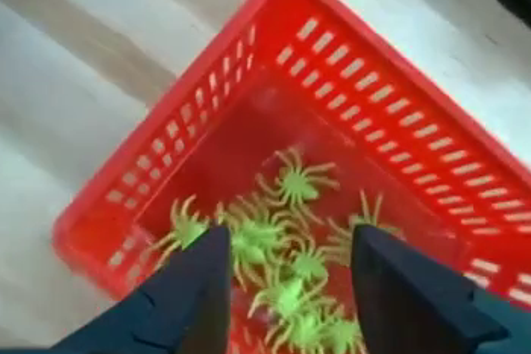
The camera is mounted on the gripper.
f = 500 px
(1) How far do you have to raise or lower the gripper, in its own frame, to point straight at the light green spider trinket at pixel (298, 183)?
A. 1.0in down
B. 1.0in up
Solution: A
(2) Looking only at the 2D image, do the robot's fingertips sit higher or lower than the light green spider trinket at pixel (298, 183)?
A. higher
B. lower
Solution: B
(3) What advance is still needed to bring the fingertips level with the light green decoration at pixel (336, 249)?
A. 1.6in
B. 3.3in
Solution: B
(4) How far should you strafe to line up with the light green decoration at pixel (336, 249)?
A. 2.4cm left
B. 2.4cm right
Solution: B
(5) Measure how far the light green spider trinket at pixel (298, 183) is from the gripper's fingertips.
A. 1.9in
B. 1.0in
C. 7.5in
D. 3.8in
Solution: D
